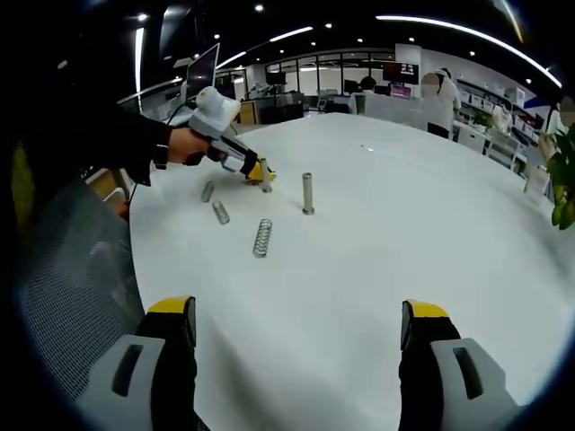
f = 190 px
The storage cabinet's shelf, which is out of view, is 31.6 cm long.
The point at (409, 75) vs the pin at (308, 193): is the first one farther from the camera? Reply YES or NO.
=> YES
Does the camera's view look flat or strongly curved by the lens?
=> Strongly curved, like a fisheye
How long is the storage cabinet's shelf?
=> The storage cabinet's shelf is 31.6 cm long.
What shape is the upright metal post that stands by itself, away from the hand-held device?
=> It is a slim cylinder with a wider base.
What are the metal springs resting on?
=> The springs are resting on a white table.
